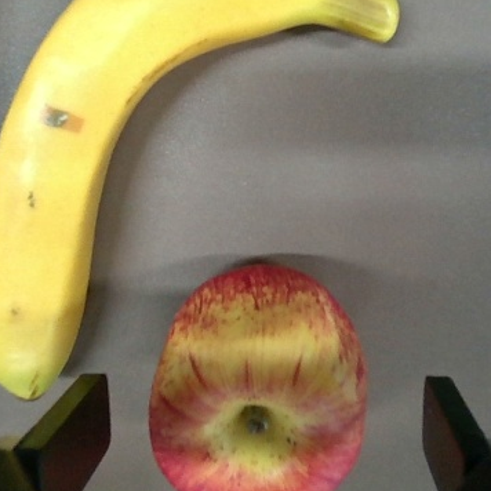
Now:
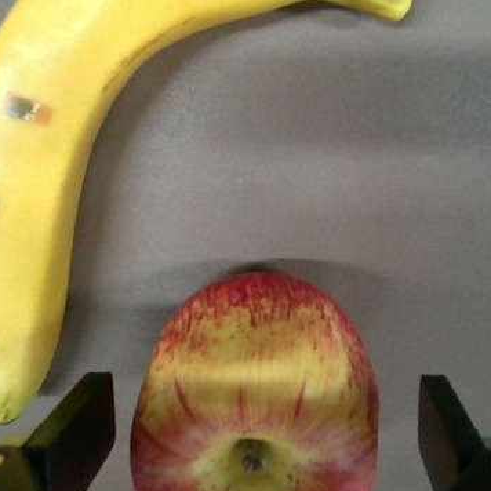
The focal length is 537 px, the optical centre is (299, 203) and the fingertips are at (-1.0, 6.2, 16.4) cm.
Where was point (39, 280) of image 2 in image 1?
[68, 270]
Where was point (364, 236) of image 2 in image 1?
[356, 233]
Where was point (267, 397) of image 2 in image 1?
[269, 369]
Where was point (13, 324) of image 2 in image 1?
[43, 309]
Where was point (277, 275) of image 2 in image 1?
[278, 267]
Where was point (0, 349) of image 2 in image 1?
[32, 331]
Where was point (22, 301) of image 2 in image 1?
[53, 288]
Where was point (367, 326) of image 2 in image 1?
[359, 315]
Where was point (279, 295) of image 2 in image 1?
[279, 284]
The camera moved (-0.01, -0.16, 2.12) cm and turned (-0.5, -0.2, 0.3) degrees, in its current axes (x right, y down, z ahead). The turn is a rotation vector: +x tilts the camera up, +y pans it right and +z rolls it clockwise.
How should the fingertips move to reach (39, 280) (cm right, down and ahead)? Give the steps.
Same point in image 1: (68, 270)
Lens distortion: small
Corrected for the turn = (68, 270) rotated by (0.5, 0.2, -0.3) degrees = (71, 266)
Parallax in x = 71 - 39 = 32 px
Pixels from centre = 71 - 299 = -228 px
Depth = (focal length * move right - pixels from centre * move ahead) / parallax = (537 * (-0.01) - (-228) * 2.12) / 32 = (-5.37 - (-483.36)) / 32 = 477.99 / 32 = 14.9 cm
Right of the camera = (x - centre x) * depth / focal length = (39 - 299) * 14.9 / 537 = -7.2 cm
Down from the camera = (y - centre y) * depth / focal length = (280 - 203) * 14.9 / 537 = 2.1 cm
Offset = (right, down, depth) - fingertips = (-7.2, 2.1, 14.9) - (-1.0, 6.2, 16.4) = (-6.2, -4.1, -1.5) cm
Between the fingers? no
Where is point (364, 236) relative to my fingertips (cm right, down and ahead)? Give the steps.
Same point in image 1: (356, 233)
Lens distortion: small
Corrected for the turn = (356, 233) rotated by (0.5, 0.2, -0.3) degrees = (358, 228)
Parallax in y = 228 - 236 = -8 px, too small to triangulate
Depth by eye ≈ 18.5 cm
Right of the camera = (x - centre x) * depth / focal length = (364 - 299) * 18.5 / 537 = 2.2 cm
Down from the camera = (y - centre y) * depth / focal length = (236 - 203) * 18.5 / 537 = 1.1 cm
Offset = (right, down, depth) - fingertips = (2.2, 1.1, 18.5) - (-1.0, 6.2, 16.4) = (3.2, -5.1, 2.1) cm
Between the fingers? no
